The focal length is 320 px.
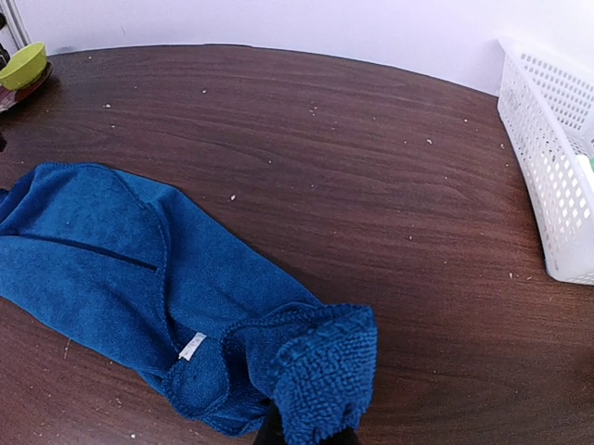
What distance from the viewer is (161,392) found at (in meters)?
0.175

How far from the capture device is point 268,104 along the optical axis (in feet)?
1.149

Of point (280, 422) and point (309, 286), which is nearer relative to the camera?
point (280, 422)

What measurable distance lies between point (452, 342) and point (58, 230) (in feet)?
1.190

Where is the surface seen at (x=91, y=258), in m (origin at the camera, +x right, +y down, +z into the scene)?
(-0.180, 0.032, 0.227)

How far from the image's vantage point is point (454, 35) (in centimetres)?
35.5

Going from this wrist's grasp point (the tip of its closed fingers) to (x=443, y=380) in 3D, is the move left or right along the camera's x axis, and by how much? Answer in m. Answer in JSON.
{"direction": "right", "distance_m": 0.103}

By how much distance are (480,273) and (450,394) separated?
0.109 metres

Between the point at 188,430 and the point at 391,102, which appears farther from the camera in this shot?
the point at 391,102

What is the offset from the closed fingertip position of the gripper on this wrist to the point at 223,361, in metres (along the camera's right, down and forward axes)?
(-0.051, 0.033, 0.087)

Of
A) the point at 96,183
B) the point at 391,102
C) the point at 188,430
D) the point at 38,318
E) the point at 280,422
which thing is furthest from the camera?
the point at 391,102

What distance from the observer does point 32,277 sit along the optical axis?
208 millimetres

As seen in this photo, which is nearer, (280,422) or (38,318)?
(280,422)

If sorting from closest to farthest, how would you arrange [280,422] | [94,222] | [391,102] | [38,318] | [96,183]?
[280,422]
[38,318]
[94,222]
[96,183]
[391,102]

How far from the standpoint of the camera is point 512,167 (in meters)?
0.321

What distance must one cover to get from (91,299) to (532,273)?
391 millimetres

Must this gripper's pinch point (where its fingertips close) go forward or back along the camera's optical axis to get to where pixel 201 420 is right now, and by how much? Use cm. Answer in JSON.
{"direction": "forward", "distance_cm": 8.1}

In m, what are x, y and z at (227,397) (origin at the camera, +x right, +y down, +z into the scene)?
(-0.045, 0.109, 0.169)

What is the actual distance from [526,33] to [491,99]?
0.399ft

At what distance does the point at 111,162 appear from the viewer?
0.962 feet

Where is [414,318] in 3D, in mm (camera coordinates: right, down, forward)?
(86, 75, 222)

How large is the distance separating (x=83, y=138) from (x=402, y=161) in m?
0.374

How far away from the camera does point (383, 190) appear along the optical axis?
0.287 meters

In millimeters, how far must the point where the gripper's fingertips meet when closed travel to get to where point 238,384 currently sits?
104

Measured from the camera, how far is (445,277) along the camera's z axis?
0.241 metres

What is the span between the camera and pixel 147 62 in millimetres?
409

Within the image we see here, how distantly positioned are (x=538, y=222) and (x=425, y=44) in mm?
286
